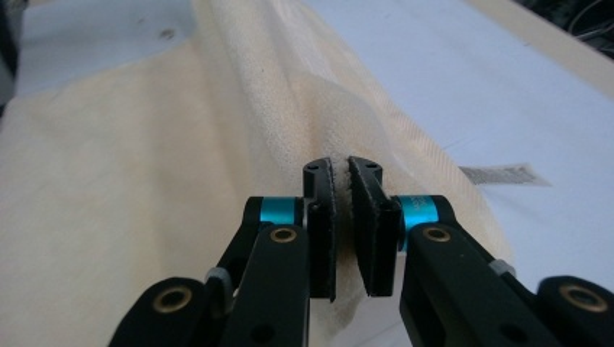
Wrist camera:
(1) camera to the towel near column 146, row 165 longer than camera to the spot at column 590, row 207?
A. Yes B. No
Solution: A
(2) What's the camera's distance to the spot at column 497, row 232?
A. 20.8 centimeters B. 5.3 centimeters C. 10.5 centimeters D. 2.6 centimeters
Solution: A
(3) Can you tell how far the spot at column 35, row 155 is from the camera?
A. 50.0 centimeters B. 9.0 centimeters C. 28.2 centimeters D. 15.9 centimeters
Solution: C
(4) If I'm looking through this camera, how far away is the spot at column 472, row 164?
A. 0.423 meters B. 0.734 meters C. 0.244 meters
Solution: C
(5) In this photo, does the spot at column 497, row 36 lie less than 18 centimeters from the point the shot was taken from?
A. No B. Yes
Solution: A
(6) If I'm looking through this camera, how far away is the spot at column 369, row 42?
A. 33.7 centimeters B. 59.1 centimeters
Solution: A
